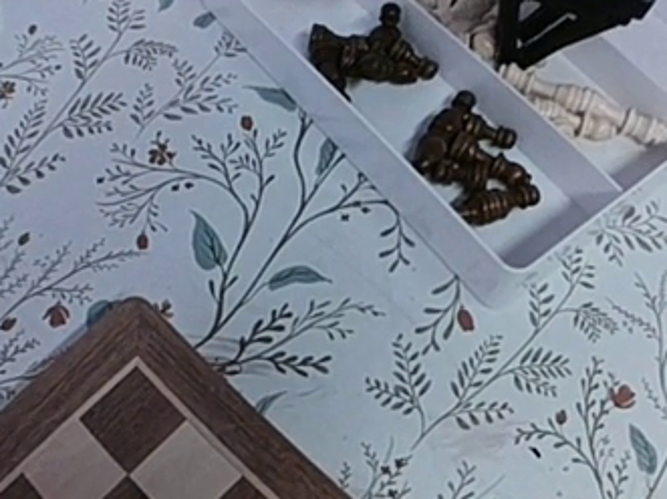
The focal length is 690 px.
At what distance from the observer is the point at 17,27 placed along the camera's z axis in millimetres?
388

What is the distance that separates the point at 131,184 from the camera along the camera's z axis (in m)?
0.329

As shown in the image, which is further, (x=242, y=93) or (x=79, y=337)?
(x=242, y=93)

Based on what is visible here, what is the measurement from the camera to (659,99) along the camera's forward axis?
1.129ft

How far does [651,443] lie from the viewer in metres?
0.271

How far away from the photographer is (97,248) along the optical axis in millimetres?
311

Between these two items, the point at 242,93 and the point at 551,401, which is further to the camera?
the point at 242,93

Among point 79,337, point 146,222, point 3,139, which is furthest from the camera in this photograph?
point 3,139

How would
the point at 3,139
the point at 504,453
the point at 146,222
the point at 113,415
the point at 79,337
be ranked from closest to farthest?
the point at 113,415, the point at 504,453, the point at 79,337, the point at 146,222, the point at 3,139

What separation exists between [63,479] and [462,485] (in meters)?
0.156

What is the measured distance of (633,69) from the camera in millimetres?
350

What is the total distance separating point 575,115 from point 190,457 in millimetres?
261

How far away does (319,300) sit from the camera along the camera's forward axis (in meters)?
0.302

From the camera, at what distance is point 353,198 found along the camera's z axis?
330mm

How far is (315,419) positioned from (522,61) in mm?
230

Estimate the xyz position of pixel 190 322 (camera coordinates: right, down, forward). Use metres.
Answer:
(-0.062, 0.031, 0.294)

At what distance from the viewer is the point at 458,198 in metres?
0.329

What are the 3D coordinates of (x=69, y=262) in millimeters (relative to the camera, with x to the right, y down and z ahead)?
(-124, 5, 307)

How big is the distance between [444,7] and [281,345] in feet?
0.756

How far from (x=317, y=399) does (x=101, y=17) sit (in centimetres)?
27.0

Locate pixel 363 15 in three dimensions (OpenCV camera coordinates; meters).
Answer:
(0.016, -0.141, 0.396)

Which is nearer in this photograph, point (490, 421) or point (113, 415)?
point (113, 415)

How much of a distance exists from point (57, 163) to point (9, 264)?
0.060 m
